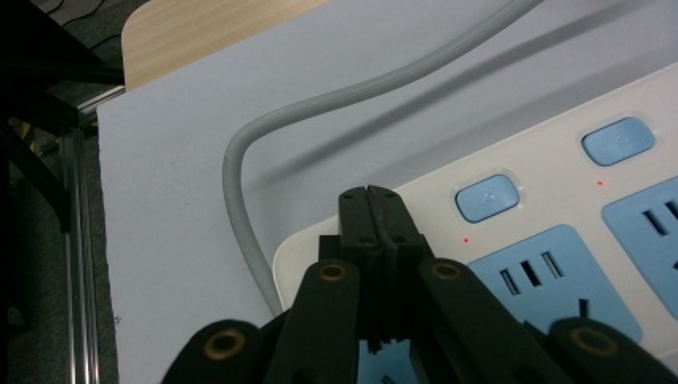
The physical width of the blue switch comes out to 1.2 centimetres.
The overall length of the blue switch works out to 1.9 centimetres.
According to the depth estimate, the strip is 10.1 centimetres from the camera.
